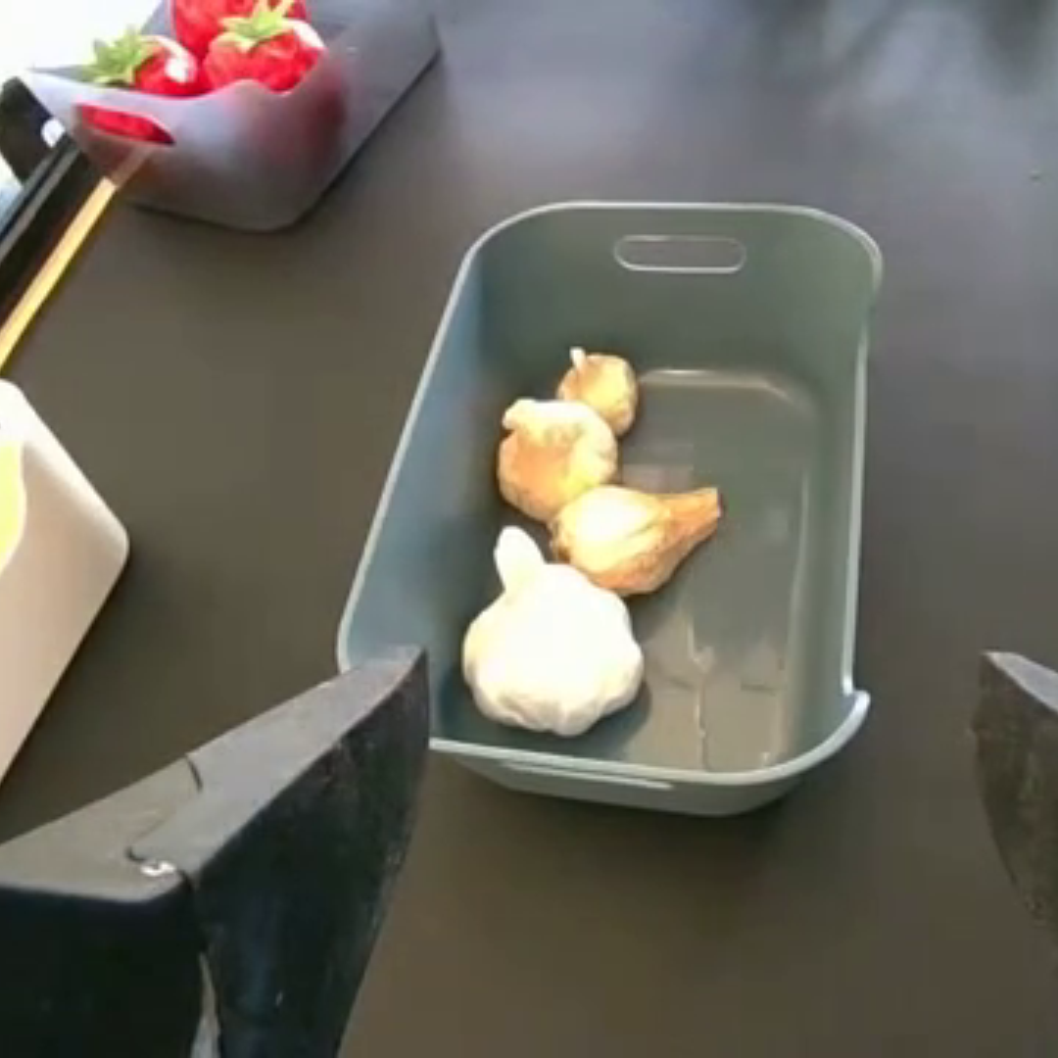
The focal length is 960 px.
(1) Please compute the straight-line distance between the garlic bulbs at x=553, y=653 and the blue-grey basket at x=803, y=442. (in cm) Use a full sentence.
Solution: Taking depth into account, the garlic bulbs at x=553, y=653 and the blue-grey basket at x=803, y=442 are 13.7 cm apart.
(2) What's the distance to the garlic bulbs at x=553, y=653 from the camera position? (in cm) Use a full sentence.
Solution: From the lens, the garlic bulbs at x=553, y=653 is about 30.0 cm away.
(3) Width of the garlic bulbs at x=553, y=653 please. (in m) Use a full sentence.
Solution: The garlic bulbs at x=553, y=653 is roughly 0.057 m across.
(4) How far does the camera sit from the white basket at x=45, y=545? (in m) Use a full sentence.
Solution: The estimated depth of the white basket at x=45, y=545 from the camera is 0.339 m.
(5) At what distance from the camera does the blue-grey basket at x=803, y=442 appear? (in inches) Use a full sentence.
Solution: The blue-grey basket at x=803, y=442 sits 14.6 in from the camera.
